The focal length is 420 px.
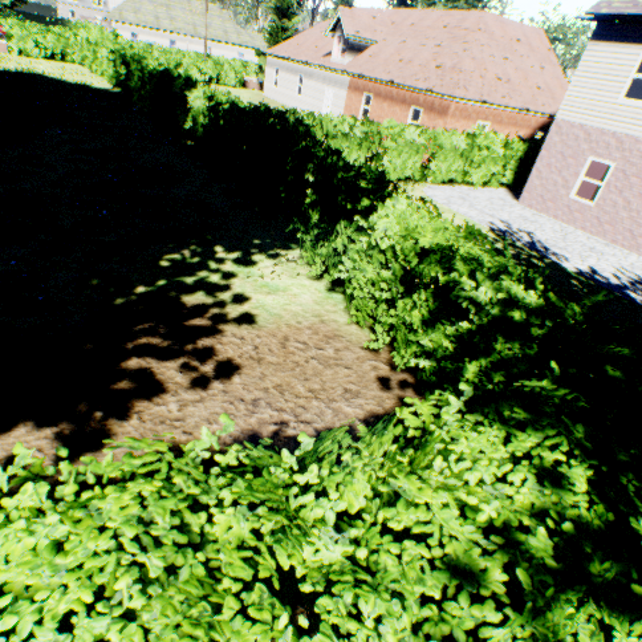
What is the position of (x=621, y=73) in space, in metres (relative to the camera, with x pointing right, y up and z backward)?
(10.59, 8.75, -15.46)

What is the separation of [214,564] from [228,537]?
5.1 inches

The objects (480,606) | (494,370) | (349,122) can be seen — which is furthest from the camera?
(349,122)

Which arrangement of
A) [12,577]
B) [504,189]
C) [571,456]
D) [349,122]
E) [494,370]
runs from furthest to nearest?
[504,189], [349,122], [494,370], [571,456], [12,577]

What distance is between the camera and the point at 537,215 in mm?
18133

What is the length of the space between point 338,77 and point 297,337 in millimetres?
28889

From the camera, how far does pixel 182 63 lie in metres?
38.8

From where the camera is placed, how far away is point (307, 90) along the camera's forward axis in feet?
112

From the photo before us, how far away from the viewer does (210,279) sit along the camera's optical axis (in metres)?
8.28

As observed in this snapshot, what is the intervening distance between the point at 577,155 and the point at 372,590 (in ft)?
64.3

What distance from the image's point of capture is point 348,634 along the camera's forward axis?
355 centimetres

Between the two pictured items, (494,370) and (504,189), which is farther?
(504,189)

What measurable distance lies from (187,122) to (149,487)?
18.7m

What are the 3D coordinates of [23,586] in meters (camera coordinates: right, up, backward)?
(-1.19, -1.06, -1.64)

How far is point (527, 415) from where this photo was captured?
9.56 feet

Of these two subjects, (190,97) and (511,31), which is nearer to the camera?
(190,97)

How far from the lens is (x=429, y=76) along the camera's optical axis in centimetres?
2376

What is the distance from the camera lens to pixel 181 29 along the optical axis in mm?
59075

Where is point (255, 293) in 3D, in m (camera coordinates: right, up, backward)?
(-1.28, 0.52, -8.13)

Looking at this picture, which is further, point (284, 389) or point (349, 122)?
point (349, 122)

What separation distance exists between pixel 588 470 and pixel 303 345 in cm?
481

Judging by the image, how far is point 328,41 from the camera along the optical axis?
3381 centimetres

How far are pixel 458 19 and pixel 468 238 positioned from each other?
2691cm
